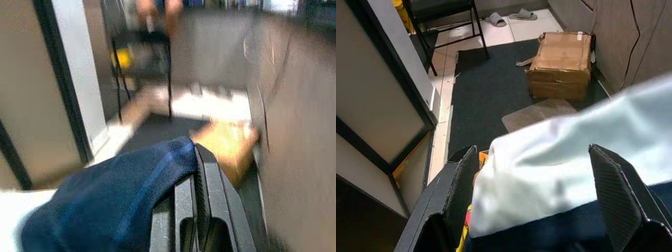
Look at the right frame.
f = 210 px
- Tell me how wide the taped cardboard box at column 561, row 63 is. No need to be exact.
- around 27 cm
